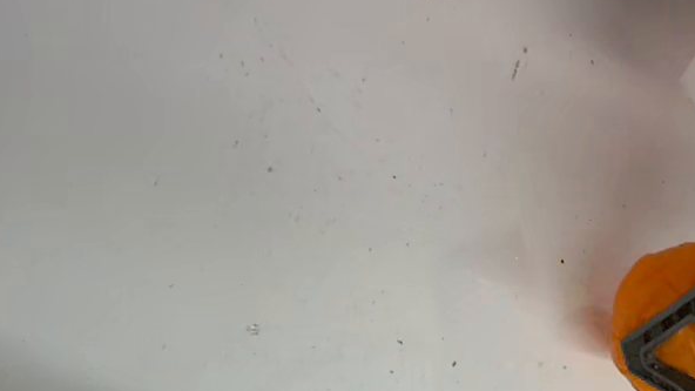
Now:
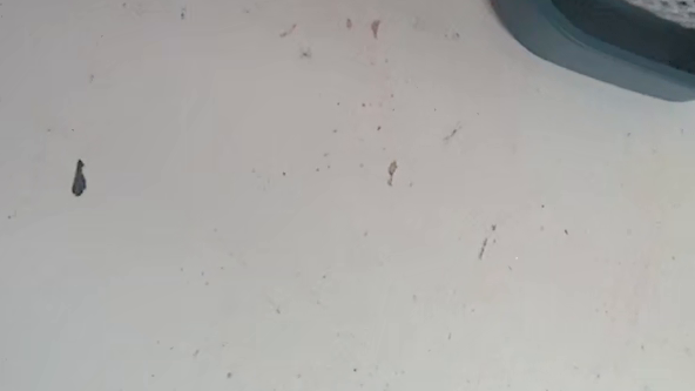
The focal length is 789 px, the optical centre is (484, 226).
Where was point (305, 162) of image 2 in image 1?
out of view
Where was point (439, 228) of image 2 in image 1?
[474, 44]
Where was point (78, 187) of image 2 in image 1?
out of view
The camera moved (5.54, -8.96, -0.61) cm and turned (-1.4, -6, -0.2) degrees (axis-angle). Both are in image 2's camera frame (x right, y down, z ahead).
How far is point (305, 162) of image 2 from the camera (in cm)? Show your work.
Same point in image 1: out of view, so can't triangulate
Depth by eye ≈ 35.2 cm
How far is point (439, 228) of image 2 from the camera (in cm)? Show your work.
Same point in image 1: (474, 44)
Lens distortion: small, but non-square pixels can throw off triangulation
Depth by eye ≈ 37.2 cm
